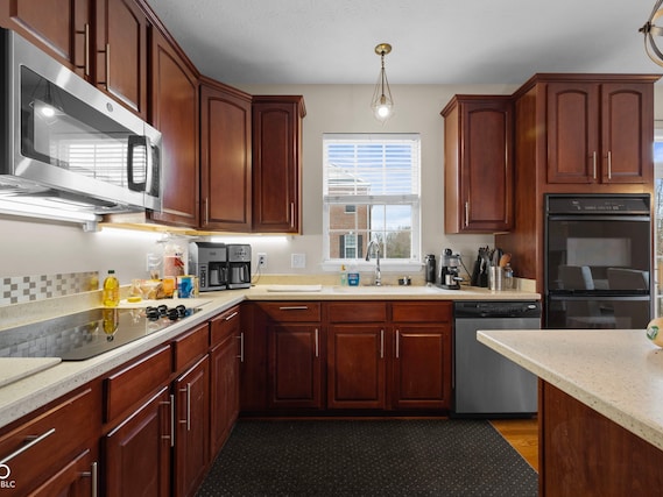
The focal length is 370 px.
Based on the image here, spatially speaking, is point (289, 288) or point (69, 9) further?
point (289, 288)

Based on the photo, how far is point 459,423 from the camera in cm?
249

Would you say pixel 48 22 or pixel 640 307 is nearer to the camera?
pixel 48 22

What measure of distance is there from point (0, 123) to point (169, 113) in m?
1.17

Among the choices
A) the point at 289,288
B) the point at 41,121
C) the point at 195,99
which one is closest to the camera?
the point at 41,121

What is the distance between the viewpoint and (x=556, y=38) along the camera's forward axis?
2520mm

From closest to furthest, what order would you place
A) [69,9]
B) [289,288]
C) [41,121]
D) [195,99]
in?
[41,121]
[69,9]
[195,99]
[289,288]

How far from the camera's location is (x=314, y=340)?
8.27 feet

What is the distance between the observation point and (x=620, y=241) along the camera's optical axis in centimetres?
248

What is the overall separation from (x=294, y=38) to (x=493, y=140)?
1653 mm

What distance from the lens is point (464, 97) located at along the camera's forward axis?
2818 millimetres

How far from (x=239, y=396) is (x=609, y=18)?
342 centimetres

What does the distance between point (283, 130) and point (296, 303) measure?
4.36 feet

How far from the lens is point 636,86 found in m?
2.52

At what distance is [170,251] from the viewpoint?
2.52 m

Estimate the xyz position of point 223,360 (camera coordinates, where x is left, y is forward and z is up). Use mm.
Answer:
(618, 2089, -638)

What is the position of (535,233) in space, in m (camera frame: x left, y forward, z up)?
(-1.42, 2.53, 0.11)

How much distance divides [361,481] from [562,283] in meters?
1.83

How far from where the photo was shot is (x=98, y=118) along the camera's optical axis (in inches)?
55.0

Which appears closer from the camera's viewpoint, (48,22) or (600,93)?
(48,22)

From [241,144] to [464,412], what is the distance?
2.48m

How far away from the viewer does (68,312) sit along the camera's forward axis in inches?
68.9

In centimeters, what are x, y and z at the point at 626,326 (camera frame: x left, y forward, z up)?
(-202, 249, -54)
